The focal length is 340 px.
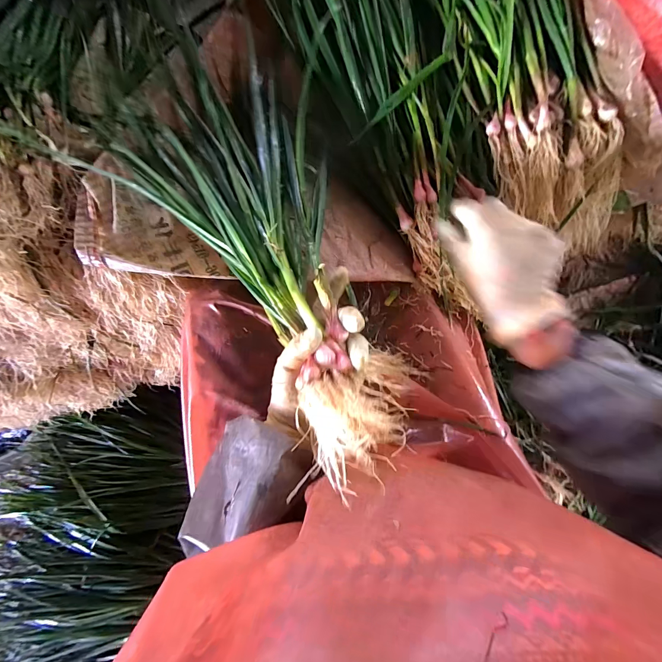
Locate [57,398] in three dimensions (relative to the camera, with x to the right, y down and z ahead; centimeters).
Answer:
(-43.6, 10.7, 54.0)

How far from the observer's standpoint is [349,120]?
0.43m

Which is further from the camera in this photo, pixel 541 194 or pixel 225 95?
pixel 225 95

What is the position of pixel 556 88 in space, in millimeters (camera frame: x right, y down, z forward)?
(253, -272, 379)

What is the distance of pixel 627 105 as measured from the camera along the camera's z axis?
36.2 cm

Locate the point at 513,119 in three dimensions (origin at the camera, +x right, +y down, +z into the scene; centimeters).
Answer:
(20.6, -23.8, 38.1)

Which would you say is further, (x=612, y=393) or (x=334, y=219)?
(x=334, y=219)

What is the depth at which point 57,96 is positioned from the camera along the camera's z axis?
1.321 feet

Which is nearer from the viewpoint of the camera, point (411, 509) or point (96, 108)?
point (411, 509)

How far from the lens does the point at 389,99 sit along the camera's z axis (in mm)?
380

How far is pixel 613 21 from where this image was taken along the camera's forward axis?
1.143 feet

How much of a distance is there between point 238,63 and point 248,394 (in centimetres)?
43.7

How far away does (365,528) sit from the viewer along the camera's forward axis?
21.9cm

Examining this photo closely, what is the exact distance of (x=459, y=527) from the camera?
8.41 inches

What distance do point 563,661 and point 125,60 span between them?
0.67 meters

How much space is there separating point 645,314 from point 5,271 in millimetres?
1097

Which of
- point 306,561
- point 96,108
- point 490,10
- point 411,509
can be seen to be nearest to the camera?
point 306,561

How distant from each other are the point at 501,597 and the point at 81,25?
0.71 m

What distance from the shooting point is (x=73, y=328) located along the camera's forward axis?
436 millimetres

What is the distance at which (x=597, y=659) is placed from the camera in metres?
0.14

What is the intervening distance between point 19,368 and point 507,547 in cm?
63.4

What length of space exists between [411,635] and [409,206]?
1.301 feet

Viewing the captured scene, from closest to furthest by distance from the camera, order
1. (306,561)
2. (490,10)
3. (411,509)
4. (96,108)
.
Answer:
(306,561) → (411,509) → (490,10) → (96,108)
